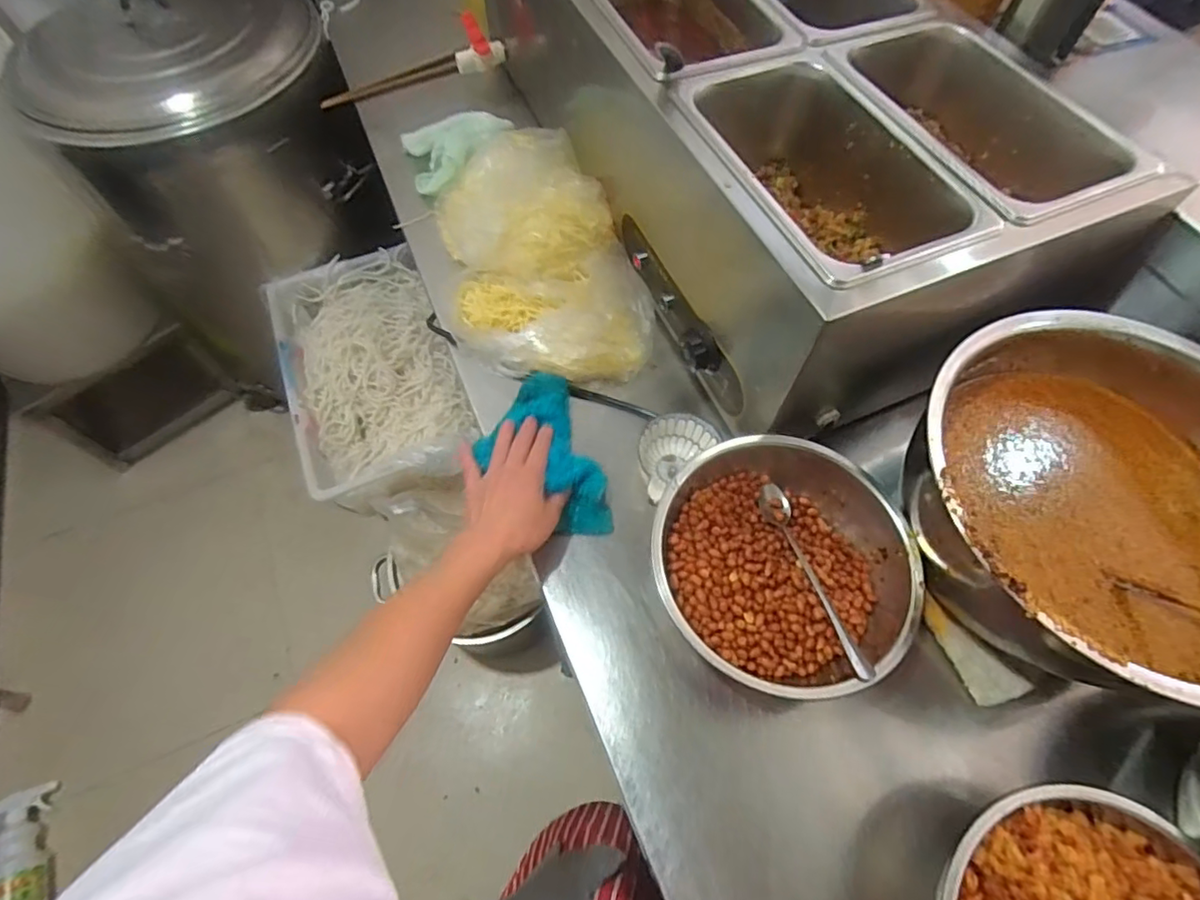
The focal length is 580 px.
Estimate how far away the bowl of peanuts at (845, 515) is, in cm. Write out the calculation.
Endpoints: (652, 568), (923, 568)
Actual size ≈ 23.5 cm
Size in pixels = 923 - 652 = 271 px
Distance from the camera = focal length * actual size / size in pixels = 580 * 23.5 / 271 = 50.3 cm
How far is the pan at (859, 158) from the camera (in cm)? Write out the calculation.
Endpoints: (680, 86), (1002, 229)
Actual size ≈ 31.2 cm
Size in pixels = sqrt((1002 - 680)^2 + (229 - 86)^2) = 352 px
Distance from the camera = focal length * actual size / size in pixels = 580 * 31.2 / 352 = 51.4 cm
